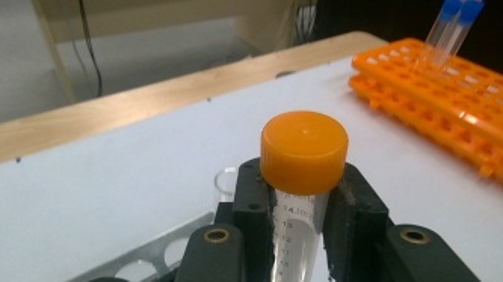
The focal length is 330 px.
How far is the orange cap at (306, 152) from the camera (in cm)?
9.0
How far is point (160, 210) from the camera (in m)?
0.265
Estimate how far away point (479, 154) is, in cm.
31.2
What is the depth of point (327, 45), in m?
0.573
